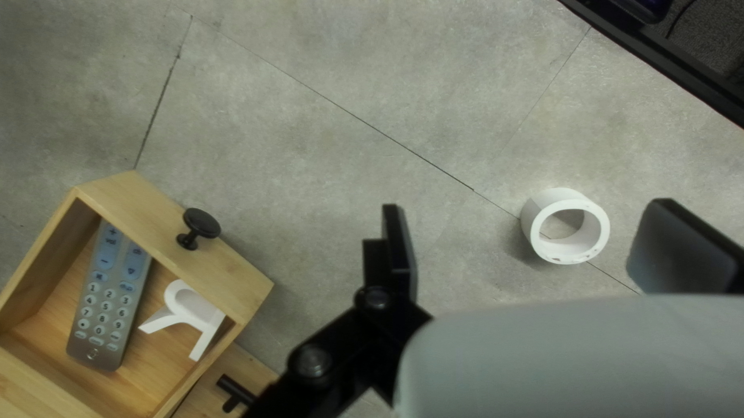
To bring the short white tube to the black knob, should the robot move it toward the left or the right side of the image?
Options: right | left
left
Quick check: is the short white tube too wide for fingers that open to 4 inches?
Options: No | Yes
No
